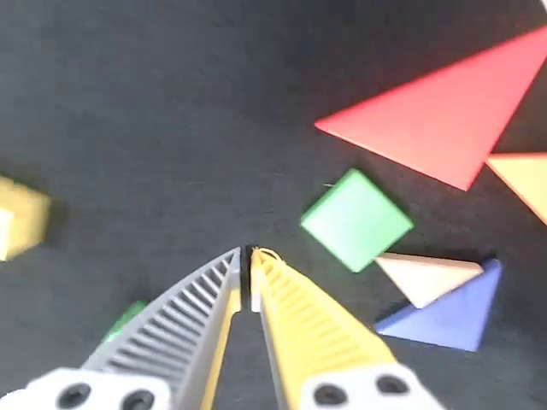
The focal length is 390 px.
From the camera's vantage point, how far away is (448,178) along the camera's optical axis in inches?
6.35

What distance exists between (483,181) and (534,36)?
0.059m

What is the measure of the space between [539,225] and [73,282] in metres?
0.230

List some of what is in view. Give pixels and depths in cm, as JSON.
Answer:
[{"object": "blurred yellow block", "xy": [17, 219], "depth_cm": 17.8}, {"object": "green square", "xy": [357, 219], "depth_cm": 17.0}]

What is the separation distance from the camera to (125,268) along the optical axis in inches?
8.03

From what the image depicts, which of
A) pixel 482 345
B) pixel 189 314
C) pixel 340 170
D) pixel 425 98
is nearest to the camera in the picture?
pixel 189 314

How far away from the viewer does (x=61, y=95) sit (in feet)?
0.575

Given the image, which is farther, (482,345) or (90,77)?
(482,345)

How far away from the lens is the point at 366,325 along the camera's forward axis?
198 millimetres

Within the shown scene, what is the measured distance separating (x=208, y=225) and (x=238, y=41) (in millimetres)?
85

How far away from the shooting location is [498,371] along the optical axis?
0.199 m

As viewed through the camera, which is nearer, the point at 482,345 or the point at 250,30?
the point at 250,30

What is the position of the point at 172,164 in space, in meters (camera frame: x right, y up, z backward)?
(-0.043, 0.017, -0.181)

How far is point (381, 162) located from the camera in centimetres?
16.9

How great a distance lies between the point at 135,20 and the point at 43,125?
2.63 inches

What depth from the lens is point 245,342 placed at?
0.210m

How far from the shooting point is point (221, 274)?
11.3 cm

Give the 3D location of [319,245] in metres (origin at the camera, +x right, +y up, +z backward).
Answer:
(0.026, -0.022, -0.187)
